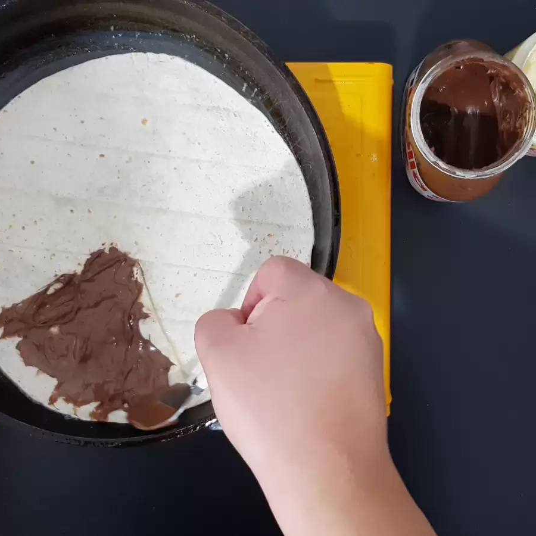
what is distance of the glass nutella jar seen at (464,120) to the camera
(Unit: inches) 14.7 inches
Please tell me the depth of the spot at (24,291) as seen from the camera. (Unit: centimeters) 37.7 centimeters
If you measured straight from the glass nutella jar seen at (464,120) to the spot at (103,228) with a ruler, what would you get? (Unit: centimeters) 21.4 centimeters
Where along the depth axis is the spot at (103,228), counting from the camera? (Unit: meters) 0.382 meters
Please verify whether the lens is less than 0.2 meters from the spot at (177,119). Nope
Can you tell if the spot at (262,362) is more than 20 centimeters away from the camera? Yep
